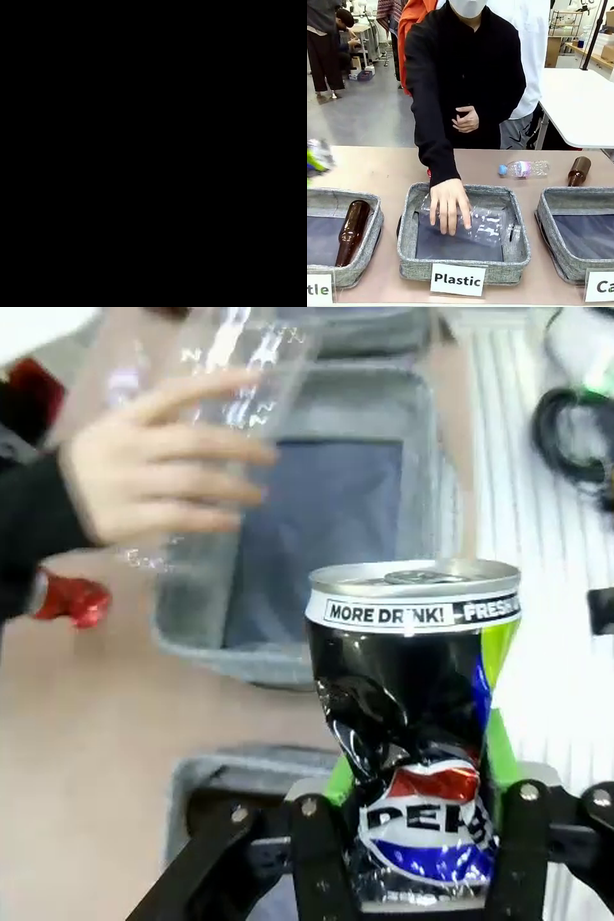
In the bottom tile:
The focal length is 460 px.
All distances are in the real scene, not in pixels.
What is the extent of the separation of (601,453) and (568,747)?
1.308 ft

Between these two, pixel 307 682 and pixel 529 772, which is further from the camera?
pixel 307 682

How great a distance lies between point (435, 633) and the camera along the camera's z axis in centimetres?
9.9

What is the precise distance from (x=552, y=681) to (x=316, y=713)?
0.967 feet

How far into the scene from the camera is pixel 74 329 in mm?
722

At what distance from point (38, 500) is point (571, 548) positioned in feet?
1.881

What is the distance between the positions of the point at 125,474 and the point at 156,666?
0.855 feet

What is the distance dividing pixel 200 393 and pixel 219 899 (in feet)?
0.910

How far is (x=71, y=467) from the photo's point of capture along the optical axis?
0.251 m

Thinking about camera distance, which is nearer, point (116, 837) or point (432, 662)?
point (432, 662)

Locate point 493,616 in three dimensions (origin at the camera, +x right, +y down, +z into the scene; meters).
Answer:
(0.043, 0.000, 0.101)

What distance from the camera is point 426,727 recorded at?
10.5 centimetres

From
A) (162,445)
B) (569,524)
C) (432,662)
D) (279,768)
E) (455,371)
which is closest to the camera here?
(432,662)

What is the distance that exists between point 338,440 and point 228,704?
290 mm

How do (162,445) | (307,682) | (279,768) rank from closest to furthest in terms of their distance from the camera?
(162,445)
(279,768)
(307,682)

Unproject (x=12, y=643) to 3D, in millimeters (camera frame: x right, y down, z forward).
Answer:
(-399, 38, 539)

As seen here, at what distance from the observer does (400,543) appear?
16.71 inches

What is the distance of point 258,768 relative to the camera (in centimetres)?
34.6

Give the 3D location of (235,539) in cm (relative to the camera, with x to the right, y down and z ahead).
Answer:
(-7.4, -7.6, 46.6)

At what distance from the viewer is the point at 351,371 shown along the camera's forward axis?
0.404 meters

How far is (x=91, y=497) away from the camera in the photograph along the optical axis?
25.6 centimetres

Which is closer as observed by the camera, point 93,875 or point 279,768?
point 279,768

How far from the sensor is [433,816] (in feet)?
0.346
